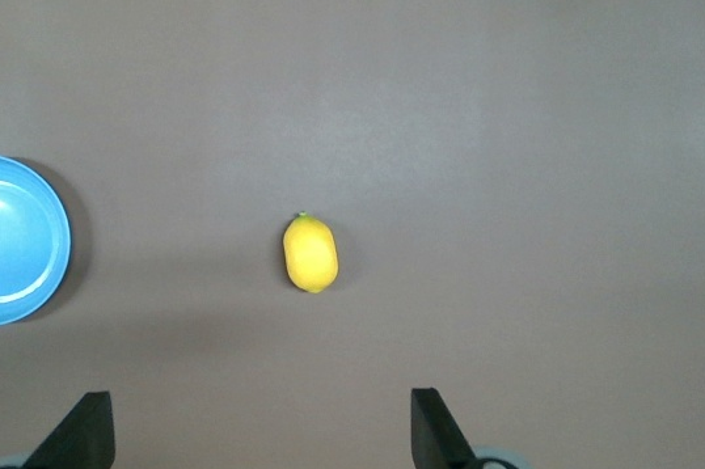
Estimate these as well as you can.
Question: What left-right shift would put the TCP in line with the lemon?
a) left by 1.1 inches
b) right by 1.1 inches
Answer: b

